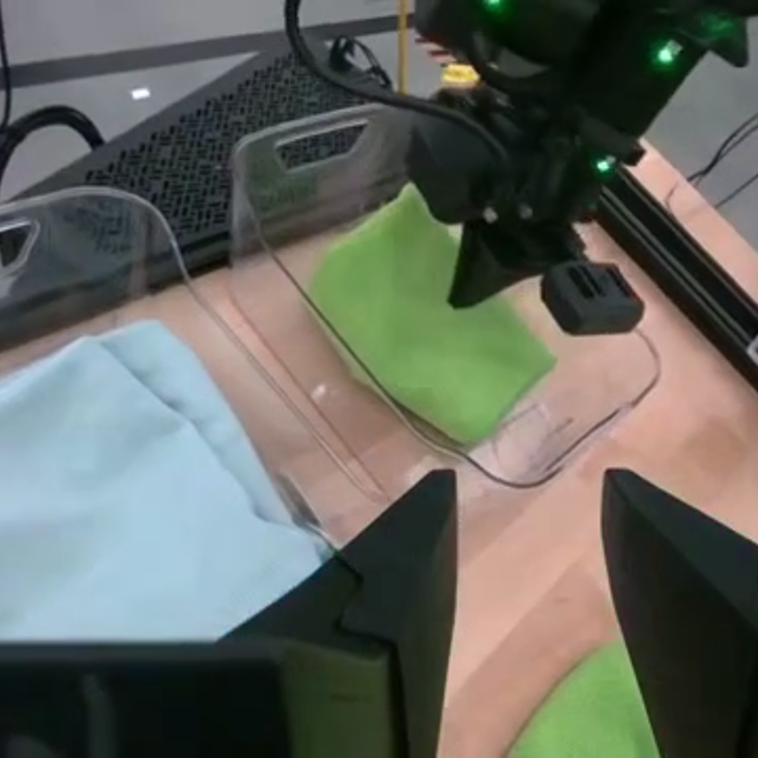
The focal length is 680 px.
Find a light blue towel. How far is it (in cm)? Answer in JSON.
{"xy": [78, 502], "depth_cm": 30.2}
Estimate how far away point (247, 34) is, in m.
2.006
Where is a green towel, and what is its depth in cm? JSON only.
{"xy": [588, 723], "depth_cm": 39.9}
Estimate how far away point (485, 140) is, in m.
0.320
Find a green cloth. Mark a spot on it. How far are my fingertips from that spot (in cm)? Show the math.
Where the fingertips would meet: at (534, 504), depth ≈ 11.0 cm
Green cloth: at (457, 361), depth ≈ 46.1 cm
Forward = object depth − fingertip depth = 46.1 − 11.0 = 35.1 cm
Right of the fingertips ≈ -1.9 cm
Down from the fingertips ≈ -3.5 cm
Total distance = √(forward² + right² + down²) = √(35.1² + (-1.9)² + (-3.5)²) = 35.3 cm
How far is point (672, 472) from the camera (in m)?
0.536
